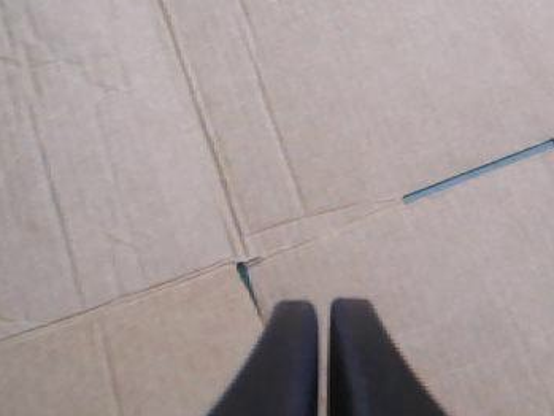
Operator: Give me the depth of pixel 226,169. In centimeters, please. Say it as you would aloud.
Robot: twenty-eight centimetres
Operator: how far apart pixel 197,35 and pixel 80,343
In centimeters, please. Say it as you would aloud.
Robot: twelve centimetres
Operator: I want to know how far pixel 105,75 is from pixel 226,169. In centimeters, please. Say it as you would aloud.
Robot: six centimetres
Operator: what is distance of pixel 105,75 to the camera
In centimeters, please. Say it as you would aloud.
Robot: twenty-nine centimetres
